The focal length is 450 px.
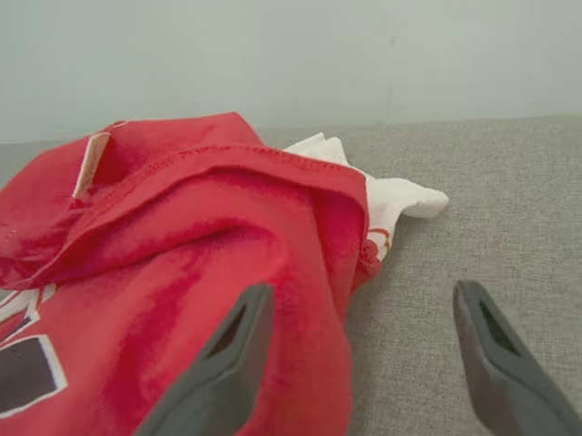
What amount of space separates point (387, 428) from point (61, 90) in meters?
0.607

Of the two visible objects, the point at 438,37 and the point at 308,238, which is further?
the point at 438,37

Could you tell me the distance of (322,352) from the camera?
0.122 meters

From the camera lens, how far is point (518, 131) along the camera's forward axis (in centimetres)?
26.2

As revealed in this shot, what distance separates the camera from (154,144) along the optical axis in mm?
207

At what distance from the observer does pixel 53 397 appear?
12.8cm

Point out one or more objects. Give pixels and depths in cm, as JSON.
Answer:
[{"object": "jersey", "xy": [157, 222], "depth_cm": 16.2}]

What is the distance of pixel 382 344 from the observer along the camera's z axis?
16.5cm

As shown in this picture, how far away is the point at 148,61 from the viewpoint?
0.538 metres

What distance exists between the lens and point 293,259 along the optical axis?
13.1 centimetres

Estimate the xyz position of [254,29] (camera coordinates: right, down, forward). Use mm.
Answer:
(-33, -183, 467)

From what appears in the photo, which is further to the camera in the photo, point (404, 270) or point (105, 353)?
point (404, 270)

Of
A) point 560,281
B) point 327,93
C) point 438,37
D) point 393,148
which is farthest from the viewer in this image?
point 327,93

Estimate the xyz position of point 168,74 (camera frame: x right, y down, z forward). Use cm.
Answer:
(-13.1, -15.7, 54.2)

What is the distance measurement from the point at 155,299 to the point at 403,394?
0.086 m

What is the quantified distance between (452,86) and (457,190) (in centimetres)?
25.0

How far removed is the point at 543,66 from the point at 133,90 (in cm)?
44.9

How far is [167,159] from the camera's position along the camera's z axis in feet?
0.551
